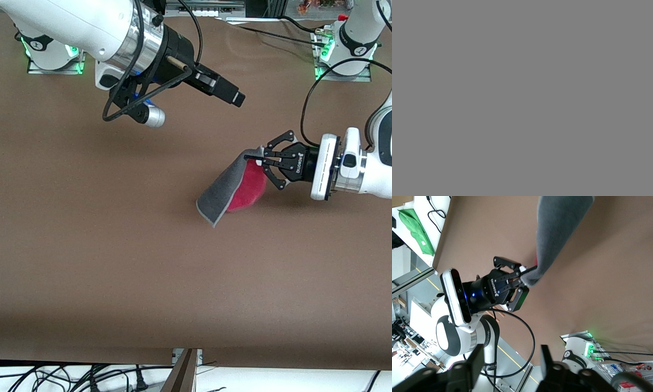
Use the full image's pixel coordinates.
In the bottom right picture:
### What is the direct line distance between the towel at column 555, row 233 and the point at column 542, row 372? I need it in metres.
About 0.249 m

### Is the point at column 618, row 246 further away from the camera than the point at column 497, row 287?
Yep

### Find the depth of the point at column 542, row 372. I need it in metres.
About 0.136 m

